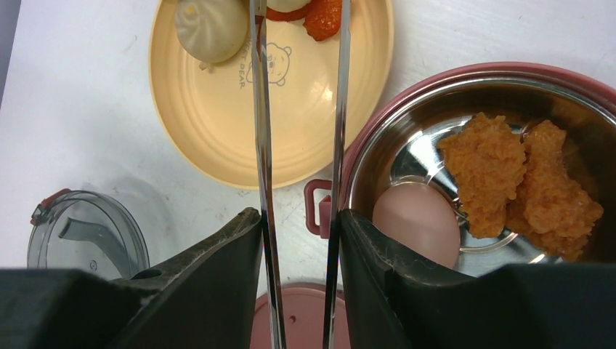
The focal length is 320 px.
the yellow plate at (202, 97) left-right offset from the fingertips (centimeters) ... left 8.6
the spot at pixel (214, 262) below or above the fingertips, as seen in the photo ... below
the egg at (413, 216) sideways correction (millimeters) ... right 63
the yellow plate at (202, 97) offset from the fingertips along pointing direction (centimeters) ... 14.3
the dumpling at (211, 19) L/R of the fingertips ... left
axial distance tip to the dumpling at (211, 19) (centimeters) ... 14.7
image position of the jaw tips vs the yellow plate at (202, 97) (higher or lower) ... lower
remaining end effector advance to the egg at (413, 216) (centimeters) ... 1.3
